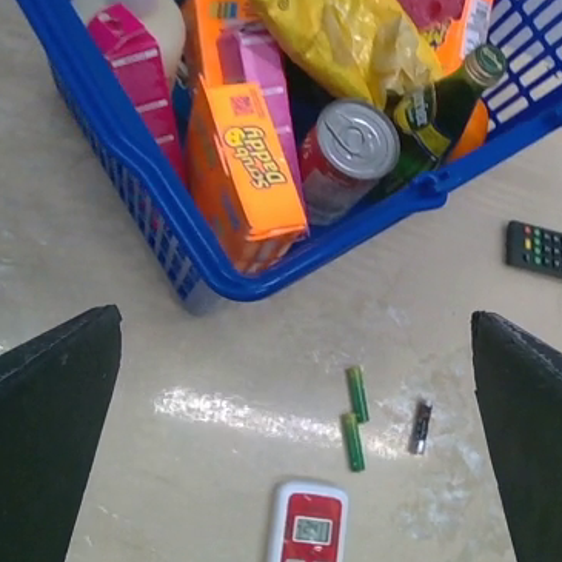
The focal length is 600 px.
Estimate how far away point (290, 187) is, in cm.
37.0
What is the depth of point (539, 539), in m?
0.103
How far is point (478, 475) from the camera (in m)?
0.495
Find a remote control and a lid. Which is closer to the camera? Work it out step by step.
Remote control: at (538, 250), depth ≈ 58.2 cm
Lid: at (356, 136), depth ≈ 45.0 cm
Depths: 45.0 < 58.2
Closer to the camera: lid
